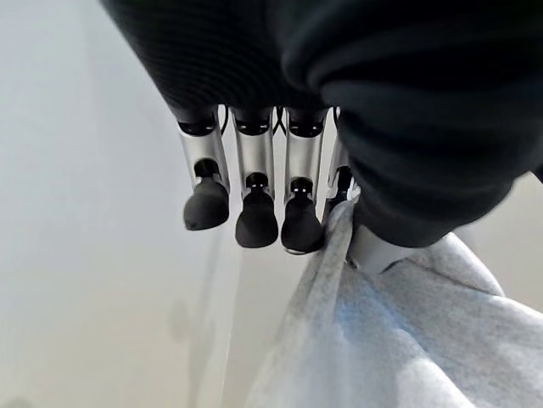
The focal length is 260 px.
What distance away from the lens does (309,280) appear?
9.9 centimetres

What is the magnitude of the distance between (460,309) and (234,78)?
127 millimetres

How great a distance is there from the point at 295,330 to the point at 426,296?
0.065 meters

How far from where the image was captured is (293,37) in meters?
0.054

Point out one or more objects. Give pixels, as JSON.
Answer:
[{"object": "cloth", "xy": [390, 340]}]

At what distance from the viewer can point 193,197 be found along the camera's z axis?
4.89 inches

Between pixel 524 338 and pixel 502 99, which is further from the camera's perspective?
pixel 524 338

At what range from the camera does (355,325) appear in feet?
0.356

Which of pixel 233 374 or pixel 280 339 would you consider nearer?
pixel 280 339

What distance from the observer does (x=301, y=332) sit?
0.307 feet

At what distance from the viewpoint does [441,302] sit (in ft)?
0.384

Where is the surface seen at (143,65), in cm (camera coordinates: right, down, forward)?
(-3.6, -4.1, 7.2)

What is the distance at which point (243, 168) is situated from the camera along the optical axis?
15.1 cm

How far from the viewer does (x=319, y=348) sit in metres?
0.095

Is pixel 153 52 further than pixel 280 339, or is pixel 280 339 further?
pixel 280 339

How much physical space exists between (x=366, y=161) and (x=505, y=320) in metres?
0.103

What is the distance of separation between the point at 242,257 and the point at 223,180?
443 mm

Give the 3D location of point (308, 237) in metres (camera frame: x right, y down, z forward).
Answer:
(0.014, 0.008, 0.119)
